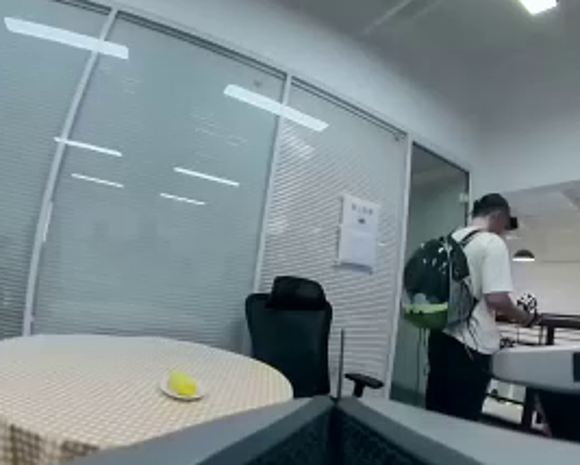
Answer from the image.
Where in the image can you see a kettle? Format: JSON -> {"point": null}
